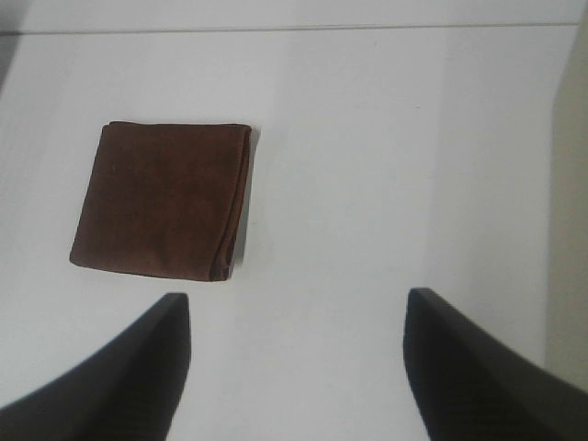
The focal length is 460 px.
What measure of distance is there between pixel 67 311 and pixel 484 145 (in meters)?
0.422

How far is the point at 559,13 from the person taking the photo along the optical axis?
1.389ft

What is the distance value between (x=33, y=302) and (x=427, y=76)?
0.447 meters

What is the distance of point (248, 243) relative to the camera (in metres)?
0.430

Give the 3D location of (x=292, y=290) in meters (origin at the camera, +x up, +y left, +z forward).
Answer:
(-0.076, 0.001, 0.406)

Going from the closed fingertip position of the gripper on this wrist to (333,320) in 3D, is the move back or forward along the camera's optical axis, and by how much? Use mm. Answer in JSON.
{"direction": "forward", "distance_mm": 270}

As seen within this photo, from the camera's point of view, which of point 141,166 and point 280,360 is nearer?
point 280,360

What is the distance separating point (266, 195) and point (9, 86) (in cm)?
36.6

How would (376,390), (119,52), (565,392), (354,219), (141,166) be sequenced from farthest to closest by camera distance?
(119,52) → (141,166) → (354,219) → (376,390) → (565,392)

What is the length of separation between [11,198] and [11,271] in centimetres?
8.2

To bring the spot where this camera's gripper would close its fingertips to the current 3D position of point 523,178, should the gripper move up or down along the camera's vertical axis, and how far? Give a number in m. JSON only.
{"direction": "up", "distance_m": 0.053}

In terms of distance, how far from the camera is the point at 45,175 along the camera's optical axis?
51.1cm

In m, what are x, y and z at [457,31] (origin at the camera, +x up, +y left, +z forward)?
(0.165, -0.155, 0.442)

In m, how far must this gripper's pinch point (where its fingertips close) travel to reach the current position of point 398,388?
0.280

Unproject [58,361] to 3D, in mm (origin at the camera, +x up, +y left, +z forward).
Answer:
(-150, 225, 443)

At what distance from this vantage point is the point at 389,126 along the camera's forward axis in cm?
43.0

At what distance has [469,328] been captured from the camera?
96mm

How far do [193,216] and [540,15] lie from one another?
37.2 centimetres

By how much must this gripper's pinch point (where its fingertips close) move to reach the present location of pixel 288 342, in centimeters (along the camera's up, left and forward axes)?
(-8.7, 0.5, 27.4)

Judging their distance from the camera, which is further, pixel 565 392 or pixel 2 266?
pixel 2 266

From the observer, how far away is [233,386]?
1.295 ft

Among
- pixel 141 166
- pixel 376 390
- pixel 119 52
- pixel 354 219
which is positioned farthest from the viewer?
pixel 119 52

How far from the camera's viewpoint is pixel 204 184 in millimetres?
441

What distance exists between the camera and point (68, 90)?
1.771 feet

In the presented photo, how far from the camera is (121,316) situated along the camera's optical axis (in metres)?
0.439

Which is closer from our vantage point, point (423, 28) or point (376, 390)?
point (376, 390)

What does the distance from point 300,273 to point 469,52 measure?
0.845 feet
